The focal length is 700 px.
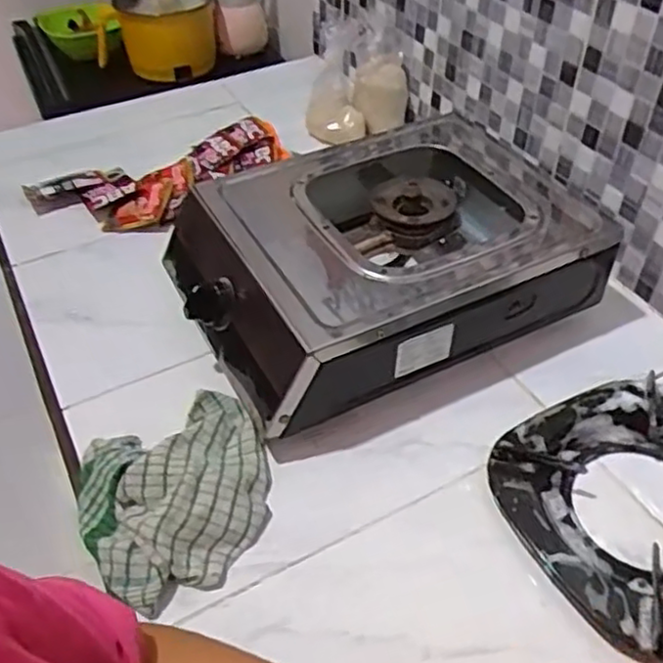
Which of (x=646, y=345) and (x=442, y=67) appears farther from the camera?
(x=442, y=67)

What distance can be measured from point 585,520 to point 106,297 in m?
0.538

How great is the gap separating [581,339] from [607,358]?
32 mm

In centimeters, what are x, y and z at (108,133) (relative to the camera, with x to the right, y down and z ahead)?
(-35.0, -31.0, 109.2)

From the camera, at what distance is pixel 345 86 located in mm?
1045

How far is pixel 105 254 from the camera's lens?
83.3 centimetres

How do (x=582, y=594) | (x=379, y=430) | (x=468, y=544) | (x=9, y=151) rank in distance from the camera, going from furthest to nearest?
(x=9, y=151) → (x=379, y=430) → (x=468, y=544) → (x=582, y=594)

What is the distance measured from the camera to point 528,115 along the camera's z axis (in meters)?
0.814

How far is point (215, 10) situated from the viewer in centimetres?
127.2

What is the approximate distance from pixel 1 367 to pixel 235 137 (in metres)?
1.373

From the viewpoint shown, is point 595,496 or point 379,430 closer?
point 595,496

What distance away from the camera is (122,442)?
0.623 metres

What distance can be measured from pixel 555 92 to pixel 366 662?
60.6cm

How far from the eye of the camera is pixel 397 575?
21.17 inches

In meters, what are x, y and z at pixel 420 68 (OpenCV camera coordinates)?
(0.125, -0.367, 0.976)

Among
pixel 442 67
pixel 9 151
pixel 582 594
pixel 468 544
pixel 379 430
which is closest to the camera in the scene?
pixel 582 594

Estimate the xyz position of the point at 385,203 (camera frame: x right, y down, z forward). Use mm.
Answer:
(55, -130, 711)

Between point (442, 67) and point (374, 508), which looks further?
point (442, 67)

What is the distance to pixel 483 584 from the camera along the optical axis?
530 millimetres

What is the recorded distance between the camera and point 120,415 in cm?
73.6

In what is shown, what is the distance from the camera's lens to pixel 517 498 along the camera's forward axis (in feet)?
1.848

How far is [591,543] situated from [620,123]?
1.370ft

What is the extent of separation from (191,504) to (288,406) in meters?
0.110
